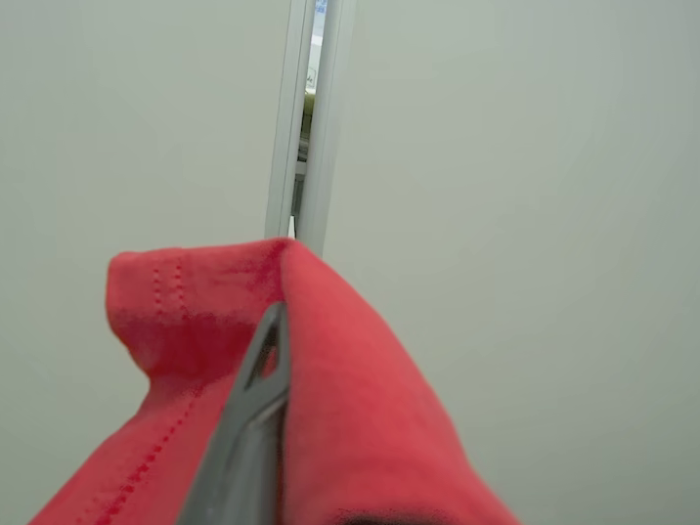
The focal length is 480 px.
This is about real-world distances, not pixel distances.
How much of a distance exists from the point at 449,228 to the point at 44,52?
0.521 meters

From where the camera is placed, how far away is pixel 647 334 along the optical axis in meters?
0.781

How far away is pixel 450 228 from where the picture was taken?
2.168ft

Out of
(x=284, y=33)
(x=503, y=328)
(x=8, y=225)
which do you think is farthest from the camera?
(x=503, y=328)

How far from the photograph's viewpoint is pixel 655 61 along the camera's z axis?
0.715 meters

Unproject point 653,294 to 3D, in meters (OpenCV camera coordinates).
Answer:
(0.467, 0.051, 0.773)

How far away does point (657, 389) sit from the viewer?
80.4cm

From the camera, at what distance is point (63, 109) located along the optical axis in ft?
1.643

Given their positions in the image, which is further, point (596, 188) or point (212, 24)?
point (596, 188)

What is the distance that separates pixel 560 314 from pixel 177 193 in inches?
22.21

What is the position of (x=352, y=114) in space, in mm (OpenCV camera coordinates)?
(1, -180, 602)

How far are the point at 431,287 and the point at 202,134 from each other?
35.5 centimetres

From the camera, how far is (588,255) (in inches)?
28.68

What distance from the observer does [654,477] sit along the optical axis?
832 mm

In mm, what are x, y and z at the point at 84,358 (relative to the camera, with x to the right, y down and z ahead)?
(-315, 113, 531)

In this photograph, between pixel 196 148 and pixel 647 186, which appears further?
pixel 647 186

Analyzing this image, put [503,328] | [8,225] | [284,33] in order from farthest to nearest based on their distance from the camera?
[503,328]
[284,33]
[8,225]

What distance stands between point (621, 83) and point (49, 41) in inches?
28.55

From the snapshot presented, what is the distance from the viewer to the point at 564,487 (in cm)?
78.0

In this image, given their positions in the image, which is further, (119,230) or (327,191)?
(327,191)

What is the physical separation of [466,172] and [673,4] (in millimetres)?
384

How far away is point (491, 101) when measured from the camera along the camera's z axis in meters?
0.652

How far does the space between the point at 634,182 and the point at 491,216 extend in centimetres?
23.4
